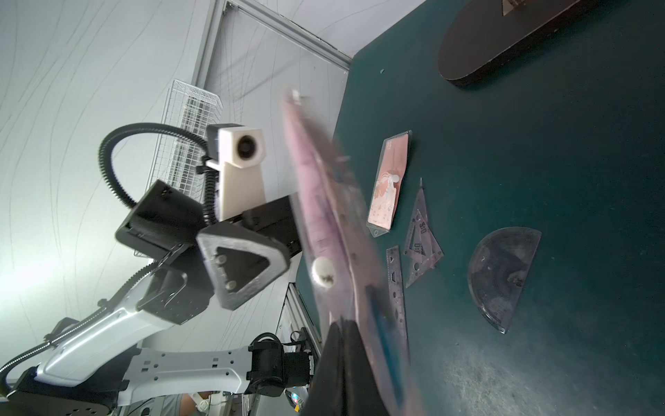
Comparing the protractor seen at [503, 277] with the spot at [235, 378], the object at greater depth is the spot at [235, 378].
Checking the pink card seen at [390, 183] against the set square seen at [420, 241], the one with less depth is the set square.
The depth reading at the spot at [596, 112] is twenty-one centimetres.
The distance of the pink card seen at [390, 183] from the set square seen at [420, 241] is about eleven centimetres.
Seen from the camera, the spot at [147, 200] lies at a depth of twenty-one centimetres.
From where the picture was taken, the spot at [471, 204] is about twenty-nine centimetres away.
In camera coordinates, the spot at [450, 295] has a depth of twenty-eight centimetres.
